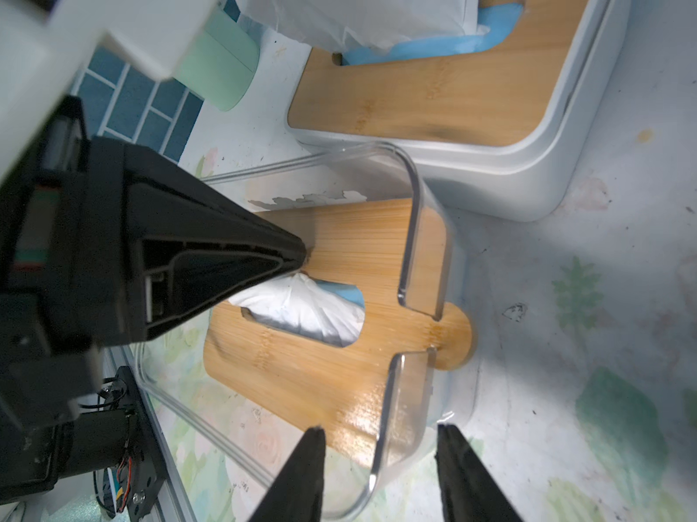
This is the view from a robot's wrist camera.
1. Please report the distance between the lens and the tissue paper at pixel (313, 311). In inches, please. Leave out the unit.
6.3
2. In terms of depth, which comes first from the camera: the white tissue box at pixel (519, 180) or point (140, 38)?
point (140, 38)
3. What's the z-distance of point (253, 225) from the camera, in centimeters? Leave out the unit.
13.5
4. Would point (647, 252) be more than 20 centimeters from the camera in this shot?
no
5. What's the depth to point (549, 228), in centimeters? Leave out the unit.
15.9
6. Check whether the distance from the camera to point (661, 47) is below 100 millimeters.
no
